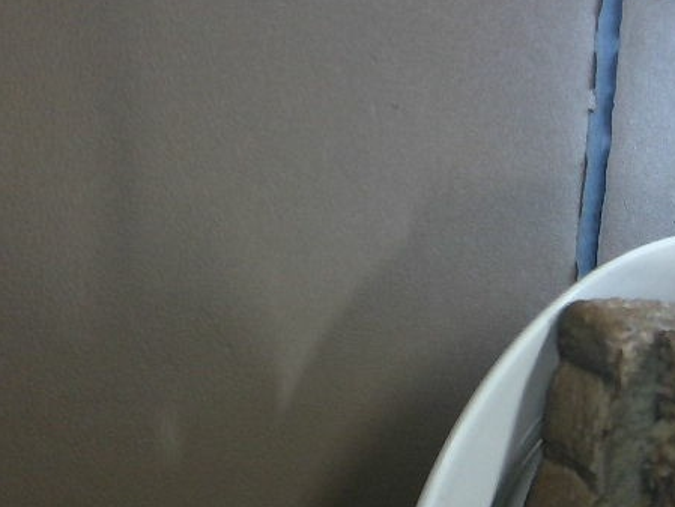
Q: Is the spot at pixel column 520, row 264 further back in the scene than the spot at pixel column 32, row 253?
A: yes
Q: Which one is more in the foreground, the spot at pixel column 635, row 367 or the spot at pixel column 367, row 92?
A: Closer: the spot at pixel column 635, row 367
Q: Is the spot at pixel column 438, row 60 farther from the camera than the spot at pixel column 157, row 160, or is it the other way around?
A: That would be the spot at pixel column 438, row 60.
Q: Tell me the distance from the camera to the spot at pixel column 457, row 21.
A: Approximately 18.3 cm.
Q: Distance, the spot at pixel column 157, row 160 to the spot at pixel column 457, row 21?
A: I get 8.7 cm.
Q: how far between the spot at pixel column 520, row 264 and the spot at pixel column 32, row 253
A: approx 12.4 cm
